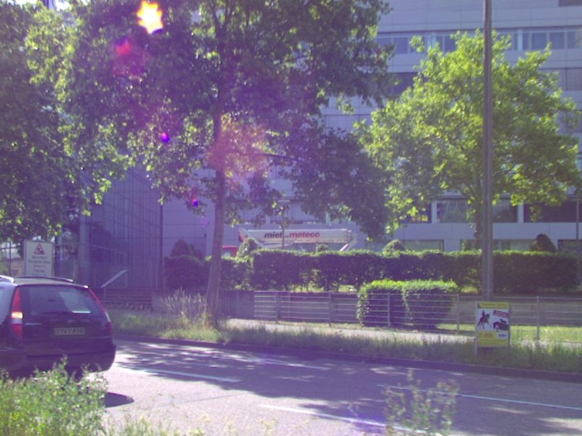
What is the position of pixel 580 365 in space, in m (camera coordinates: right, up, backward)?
(5.06, -2.53, -12.24)

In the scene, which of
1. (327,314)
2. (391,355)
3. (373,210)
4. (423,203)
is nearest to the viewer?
(391,355)

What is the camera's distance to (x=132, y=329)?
7.64 meters

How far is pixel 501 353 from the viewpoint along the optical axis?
532 inches

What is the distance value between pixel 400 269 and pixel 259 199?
516 inches

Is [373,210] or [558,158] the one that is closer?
[373,210]

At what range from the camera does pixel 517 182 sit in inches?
1513

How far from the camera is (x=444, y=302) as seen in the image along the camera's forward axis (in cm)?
2450

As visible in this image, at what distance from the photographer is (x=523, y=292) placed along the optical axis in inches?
1181

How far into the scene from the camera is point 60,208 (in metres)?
27.3

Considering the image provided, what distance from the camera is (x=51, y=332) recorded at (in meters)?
6.89

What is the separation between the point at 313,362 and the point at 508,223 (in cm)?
5760

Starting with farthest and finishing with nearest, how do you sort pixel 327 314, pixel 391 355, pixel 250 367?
pixel 327 314, pixel 391 355, pixel 250 367

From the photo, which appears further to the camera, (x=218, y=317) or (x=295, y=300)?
(x=295, y=300)

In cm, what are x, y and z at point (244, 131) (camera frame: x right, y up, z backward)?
(-158, 274, -2204)

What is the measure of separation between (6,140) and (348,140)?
534 inches

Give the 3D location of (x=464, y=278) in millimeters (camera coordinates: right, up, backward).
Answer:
(7449, -2594, -30011)

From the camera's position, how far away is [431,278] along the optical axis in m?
30.0

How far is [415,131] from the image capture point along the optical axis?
41.4 m

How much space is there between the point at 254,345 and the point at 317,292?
14.8 m

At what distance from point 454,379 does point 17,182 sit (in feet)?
67.1

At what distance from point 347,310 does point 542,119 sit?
59.0 feet

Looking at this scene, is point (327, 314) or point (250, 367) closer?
point (250, 367)
